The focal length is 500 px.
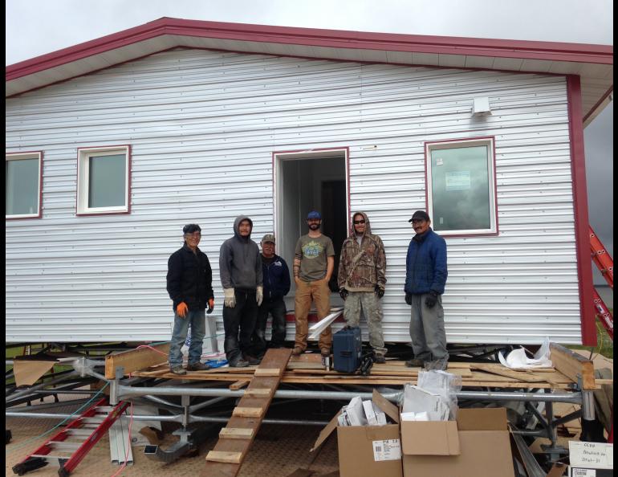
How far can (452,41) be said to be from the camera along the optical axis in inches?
241

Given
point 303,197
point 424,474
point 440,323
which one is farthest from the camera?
point 303,197

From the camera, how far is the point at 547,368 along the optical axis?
5613mm

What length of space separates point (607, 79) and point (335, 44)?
346 centimetres

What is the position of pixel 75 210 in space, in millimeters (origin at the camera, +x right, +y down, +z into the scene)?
(-3548, -420, 7523)

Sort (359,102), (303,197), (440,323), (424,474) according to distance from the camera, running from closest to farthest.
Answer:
(424,474)
(440,323)
(359,102)
(303,197)

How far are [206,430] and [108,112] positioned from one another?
492 cm

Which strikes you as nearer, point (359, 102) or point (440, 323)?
point (440, 323)

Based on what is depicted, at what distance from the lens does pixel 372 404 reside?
4.91 m

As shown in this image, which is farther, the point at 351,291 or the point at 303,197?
the point at 303,197

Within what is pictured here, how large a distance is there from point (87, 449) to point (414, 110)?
19.4 ft

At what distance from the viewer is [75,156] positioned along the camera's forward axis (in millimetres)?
7641

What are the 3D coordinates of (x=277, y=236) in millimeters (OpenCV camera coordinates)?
(-450, -28, 7035)

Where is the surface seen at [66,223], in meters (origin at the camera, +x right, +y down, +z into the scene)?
(-3.68, -0.23, 7.52)

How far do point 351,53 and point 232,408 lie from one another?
5463mm

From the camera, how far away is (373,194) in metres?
6.69

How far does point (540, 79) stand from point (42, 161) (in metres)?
7.28

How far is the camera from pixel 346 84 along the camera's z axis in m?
6.94

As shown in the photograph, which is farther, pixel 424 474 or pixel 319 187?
pixel 319 187

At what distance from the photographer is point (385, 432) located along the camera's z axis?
182 inches

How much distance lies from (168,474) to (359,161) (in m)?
4.55

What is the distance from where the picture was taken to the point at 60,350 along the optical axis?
8.49 m

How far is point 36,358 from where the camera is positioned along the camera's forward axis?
759 centimetres
